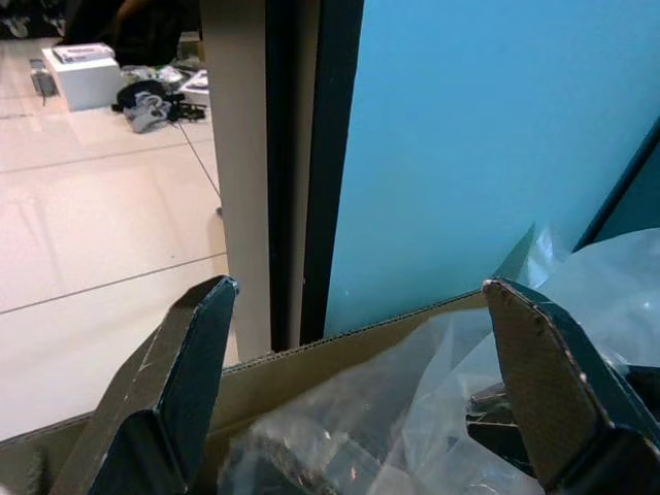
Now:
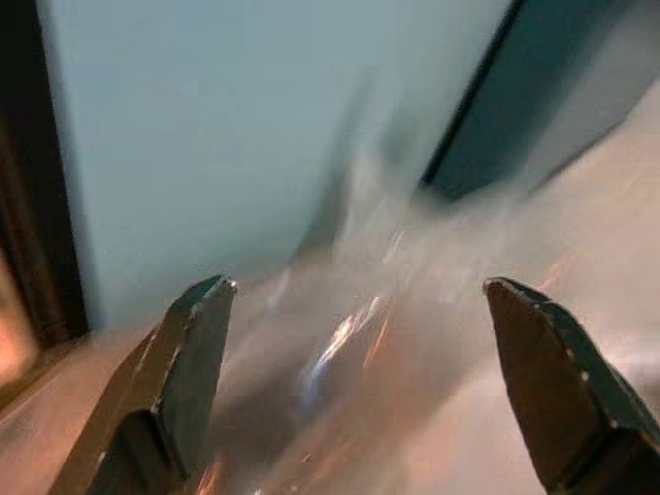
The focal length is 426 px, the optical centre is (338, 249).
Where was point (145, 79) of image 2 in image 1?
[382, 156]
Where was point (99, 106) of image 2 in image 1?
[353, 176]
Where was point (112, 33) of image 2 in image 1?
[369, 131]
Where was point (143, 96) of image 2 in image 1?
[379, 166]
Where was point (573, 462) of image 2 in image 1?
on the gripper
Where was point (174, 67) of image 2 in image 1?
[400, 145]
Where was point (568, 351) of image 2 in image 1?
on the gripper
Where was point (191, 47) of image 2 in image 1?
[412, 132]
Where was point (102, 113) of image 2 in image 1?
[354, 180]
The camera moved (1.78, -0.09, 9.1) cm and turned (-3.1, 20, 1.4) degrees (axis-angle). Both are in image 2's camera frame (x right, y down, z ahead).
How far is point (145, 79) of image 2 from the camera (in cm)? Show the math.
Match in image 1: (382, 156)
Lens distortion: small
With the camera's turn undone = (382, 156) rotated by (3.1, -20, -1.4) degrees = (228, 129)
Shift in x = 228 - 145 = 83 px
Pixels from centre = 228 - 338 = -110 px
Depth = (focal length * move right - pixels from centre * move ahead) / shift = (426 * 1.78 - (-110) * 9.1) / 83 = (758.28 - (-1001)) / 83 = 1759.28 / 83 = 21.2 cm
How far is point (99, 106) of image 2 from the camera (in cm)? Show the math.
Match in image 1: (353, 176)
Lens distortion: small
With the camera's turn undone = (353, 176) rotated by (3.1, -20, -1.4) degrees = (197, 149)
Shift in x = 197 - 99 = 98 px
Pixels from centre = 197 - 338 = -141 px
Depth = (focal length * move right - pixels from centre * move ahead) / shift = (426 * 1.78 - (-141) * 9.1) / 98 = (758.28 - (-1283.1)) / 98 = 2041.38 / 98 = 20.8 cm
